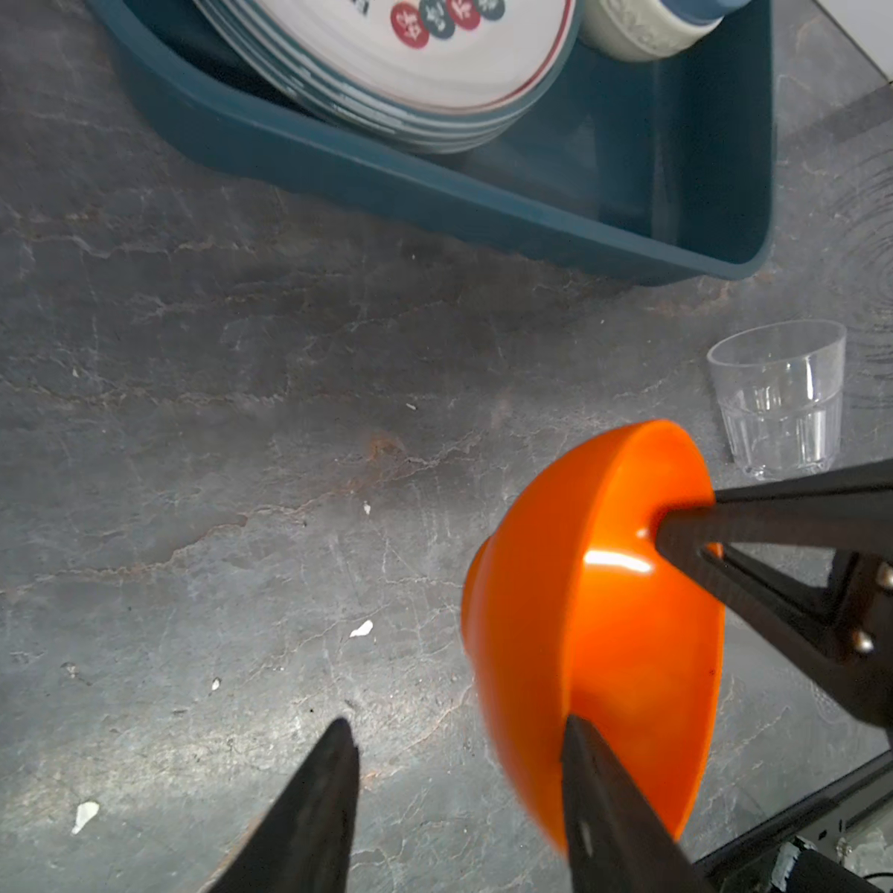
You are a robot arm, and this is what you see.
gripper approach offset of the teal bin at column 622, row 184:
31 centimetres
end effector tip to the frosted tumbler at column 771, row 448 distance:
35 centimetres
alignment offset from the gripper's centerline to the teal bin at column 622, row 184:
right by 11 centimetres, up by 9 centimetres
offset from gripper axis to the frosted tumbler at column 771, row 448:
right by 23 centimetres, down by 7 centimetres
